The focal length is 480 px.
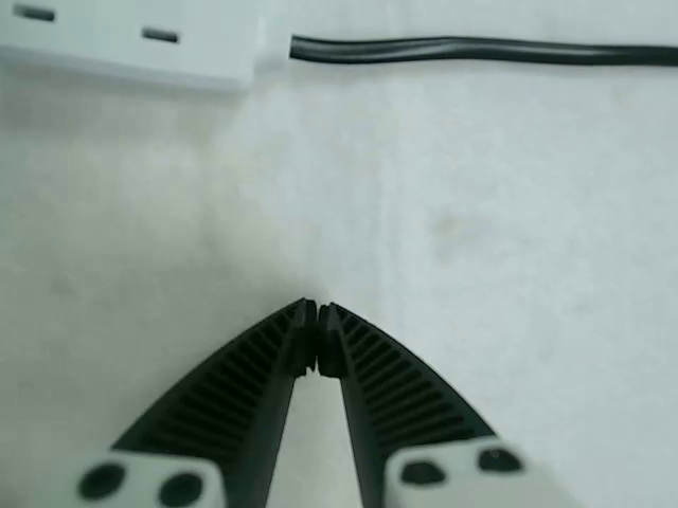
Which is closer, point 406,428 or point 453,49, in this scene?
point 406,428

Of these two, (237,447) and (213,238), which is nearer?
(237,447)

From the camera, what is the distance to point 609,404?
18.2 centimetres

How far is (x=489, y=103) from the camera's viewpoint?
0.508 feet

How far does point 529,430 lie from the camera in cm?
17.7

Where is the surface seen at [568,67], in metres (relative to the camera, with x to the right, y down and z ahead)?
(0.073, -0.062, 0.158)

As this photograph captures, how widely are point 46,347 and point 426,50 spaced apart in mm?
144

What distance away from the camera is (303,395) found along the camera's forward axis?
0.509 ft

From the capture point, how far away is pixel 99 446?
0.484ft

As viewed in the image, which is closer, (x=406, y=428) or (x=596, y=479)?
(x=406, y=428)

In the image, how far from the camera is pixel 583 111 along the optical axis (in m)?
0.16

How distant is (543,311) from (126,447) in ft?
0.46

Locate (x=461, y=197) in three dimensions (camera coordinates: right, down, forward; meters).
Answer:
(0.038, -0.019, 0.159)

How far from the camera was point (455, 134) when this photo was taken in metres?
0.15

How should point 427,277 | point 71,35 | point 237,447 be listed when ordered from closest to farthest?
point 237,447 → point 71,35 → point 427,277

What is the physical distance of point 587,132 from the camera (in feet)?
0.54

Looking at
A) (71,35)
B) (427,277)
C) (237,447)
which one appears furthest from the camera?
(427,277)

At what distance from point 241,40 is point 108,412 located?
0.12 m

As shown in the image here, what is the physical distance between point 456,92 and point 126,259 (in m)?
0.11

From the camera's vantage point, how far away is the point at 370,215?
152 mm

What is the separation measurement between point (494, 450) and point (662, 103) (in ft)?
0.49

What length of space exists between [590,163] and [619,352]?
0.07 meters

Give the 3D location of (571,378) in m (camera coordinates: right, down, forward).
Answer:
(0.083, 0.046, 0.177)
